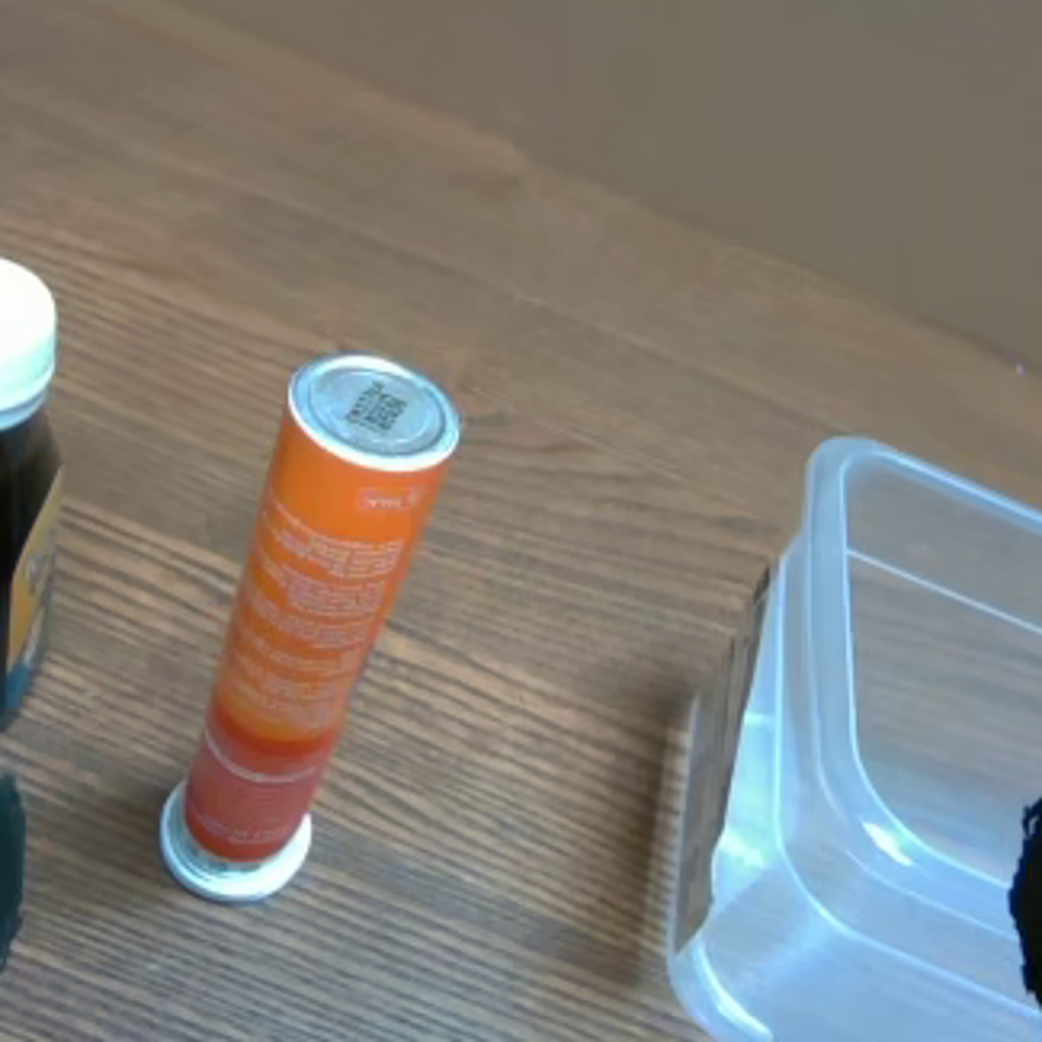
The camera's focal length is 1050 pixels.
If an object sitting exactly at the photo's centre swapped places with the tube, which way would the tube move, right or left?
Right

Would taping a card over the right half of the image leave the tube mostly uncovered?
Yes

